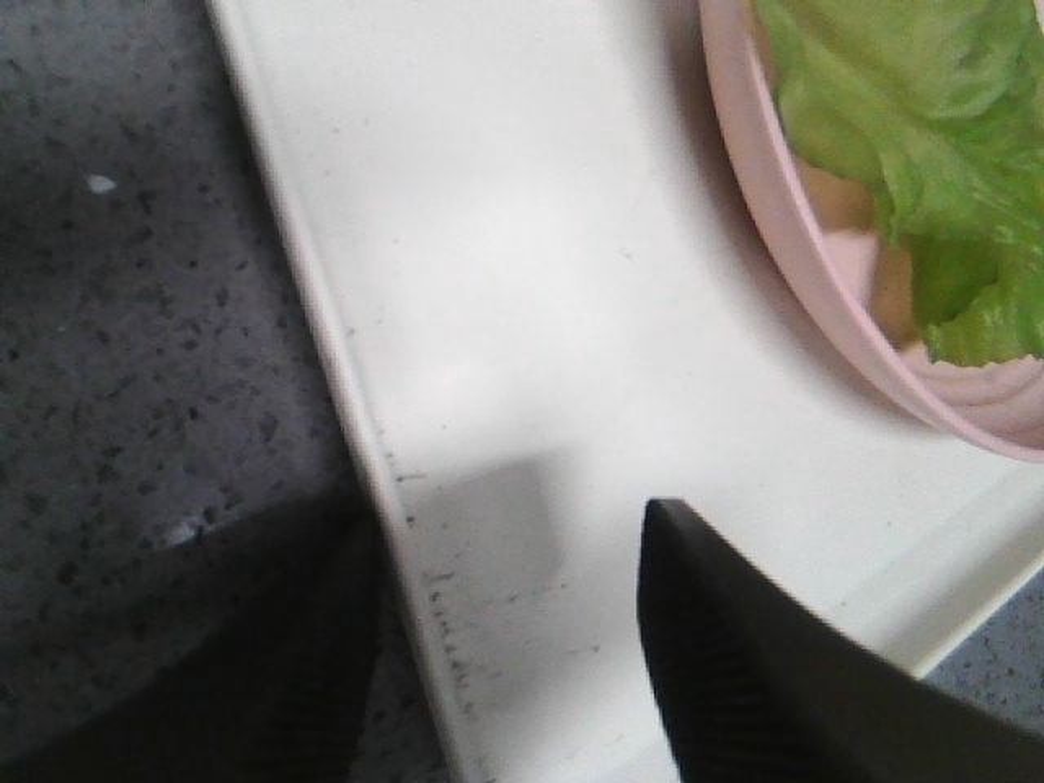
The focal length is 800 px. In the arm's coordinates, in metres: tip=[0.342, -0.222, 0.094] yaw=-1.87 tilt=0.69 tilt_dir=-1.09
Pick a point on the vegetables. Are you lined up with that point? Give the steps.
Vegetables: at (914, 147)
Where the gripper would land, going straight down: (453, 541)
Gap right in the picture ~ 0.091 m
Gap up in the picture ~ 0.076 m
Picture right, in the arm's axes = (cos(yaw), sin(yaw)) = (cos(-1.87), sin(-1.87)) = (-0.295, -0.956)
Picture up, in the arm's axes = (-sin(yaw), cos(yaw)) = (0.956, -0.295)
Move = gap right * picture right + gap up * picture up = 0.091 * (-0.295, -0.956) + 0.076 * (0.956, -0.295) = (0.046, -0.109) m
New position = tip + move = (0.342, -0.222) + (0.046, -0.109) = (0.388, -0.331) m
Distance to move = sqrt(0.046**2 + (-0.109)**2) = 0.118 m
Lined up (within 0.02 m)? 0.118 >= 0.02, so no
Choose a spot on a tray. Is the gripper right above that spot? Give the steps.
Tray: at (491, 245)
Where the gripper would land, going straight down: (453, 541)
Gap right in the picture ~ 0.007 m
Gap up in the picture ~ 0.050 m
Picture right, in the arm's axes = (cos(yaw), sin(yaw)) = (cos(-1.87), sin(-1.87)) = (-0.295, -0.956)
Picture up, in the arm's axes = (-sin(yaw), cos(yaw)) = (0.956, -0.295)
Move = gap right * picture right + gap up * picture up = 0.007 * (-0.295, -0.956) + 0.050 * (0.956, -0.295) = (0.046, -0.021) m
New position = tip + move = (0.342, -0.222) + (0.046, -0.021) = (0.388, -0.243) m
Distance to move = sqrt(0.046**2 + (-0.021)**2) = 0.051 m
Lined up (within 0.02 m)? 0.051 >= 0.02, so no
